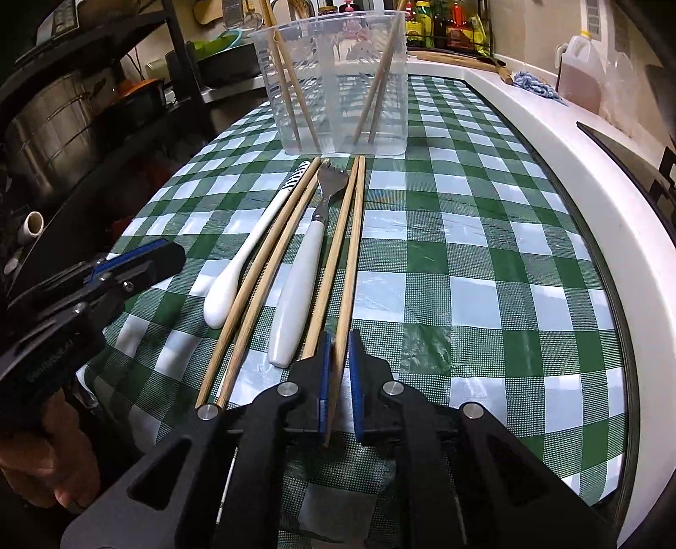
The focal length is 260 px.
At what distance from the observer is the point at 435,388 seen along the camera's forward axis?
10.9 cm

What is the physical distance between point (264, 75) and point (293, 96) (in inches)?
1.57

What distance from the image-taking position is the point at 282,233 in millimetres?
184

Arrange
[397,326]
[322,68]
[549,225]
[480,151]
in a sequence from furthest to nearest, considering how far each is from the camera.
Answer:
[480,151] > [322,68] > [549,225] > [397,326]

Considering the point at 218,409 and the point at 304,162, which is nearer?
the point at 218,409

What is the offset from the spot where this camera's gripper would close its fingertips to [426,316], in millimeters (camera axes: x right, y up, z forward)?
(46, 15, 4)

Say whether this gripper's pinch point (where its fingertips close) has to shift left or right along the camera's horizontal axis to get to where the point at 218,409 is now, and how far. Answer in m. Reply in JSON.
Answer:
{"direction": "left", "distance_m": 0.038}

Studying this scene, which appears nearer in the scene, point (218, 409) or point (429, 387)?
point (218, 409)

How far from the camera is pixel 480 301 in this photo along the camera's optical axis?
0.133m

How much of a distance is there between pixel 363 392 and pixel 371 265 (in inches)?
3.57

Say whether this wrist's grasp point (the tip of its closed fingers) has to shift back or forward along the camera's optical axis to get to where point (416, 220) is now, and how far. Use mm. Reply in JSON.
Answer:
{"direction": "forward", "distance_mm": 49}

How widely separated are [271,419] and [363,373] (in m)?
0.040

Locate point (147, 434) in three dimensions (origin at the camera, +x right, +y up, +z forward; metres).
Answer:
(-0.113, -0.094, 0.101)

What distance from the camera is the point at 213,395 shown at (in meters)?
0.116

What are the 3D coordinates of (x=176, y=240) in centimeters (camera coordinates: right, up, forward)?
(-14.9, 3.4, 20.6)

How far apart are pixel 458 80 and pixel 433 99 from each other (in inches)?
10.49

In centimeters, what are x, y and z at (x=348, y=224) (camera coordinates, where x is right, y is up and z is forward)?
(0.8, 3.7, 18.3)

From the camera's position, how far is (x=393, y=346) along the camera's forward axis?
126mm

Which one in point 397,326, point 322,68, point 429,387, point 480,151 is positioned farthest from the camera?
point 480,151

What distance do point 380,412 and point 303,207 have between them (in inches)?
6.31

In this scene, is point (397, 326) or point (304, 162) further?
point (304, 162)

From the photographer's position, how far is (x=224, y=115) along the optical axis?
69.6 centimetres

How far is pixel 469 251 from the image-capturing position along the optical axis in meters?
0.155

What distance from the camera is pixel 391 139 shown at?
232mm

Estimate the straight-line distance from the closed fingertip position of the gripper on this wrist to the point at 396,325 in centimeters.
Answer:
3.2

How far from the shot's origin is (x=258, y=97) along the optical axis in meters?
0.636

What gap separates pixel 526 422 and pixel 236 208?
0.262m
